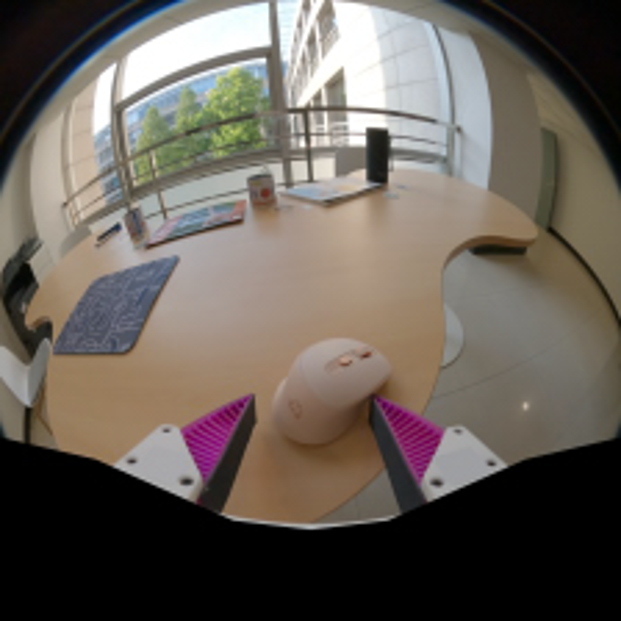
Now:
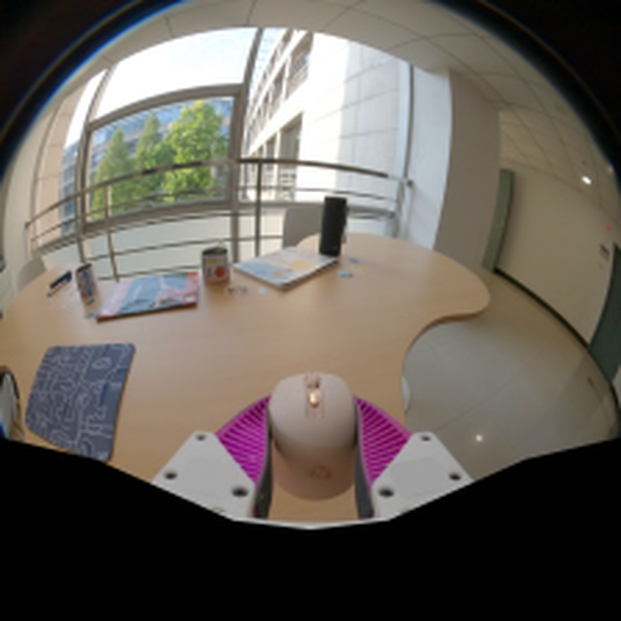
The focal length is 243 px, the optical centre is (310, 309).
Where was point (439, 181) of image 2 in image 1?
[485, 128]
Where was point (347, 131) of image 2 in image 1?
[391, 82]
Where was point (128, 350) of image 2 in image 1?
[173, 260]
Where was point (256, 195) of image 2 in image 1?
[305, 141]
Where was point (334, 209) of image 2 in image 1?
[376, 138]
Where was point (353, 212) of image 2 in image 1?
[409, 156]
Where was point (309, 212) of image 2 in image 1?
[359, 153]
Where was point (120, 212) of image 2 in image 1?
[168, 171]
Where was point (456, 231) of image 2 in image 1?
[508, 178]
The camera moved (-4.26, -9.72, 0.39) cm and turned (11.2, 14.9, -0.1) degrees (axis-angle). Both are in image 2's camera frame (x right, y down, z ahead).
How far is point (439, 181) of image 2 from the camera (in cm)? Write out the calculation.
In image 1: (485, 128)
Lens distortion: too large to triangulate
Depth by eye ≈ 164.8 cm
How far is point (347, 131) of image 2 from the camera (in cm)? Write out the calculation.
In image 1: (391, 82)
Lens distortion: too large to triangulate
Depth by eye ≈ 269.8 cm
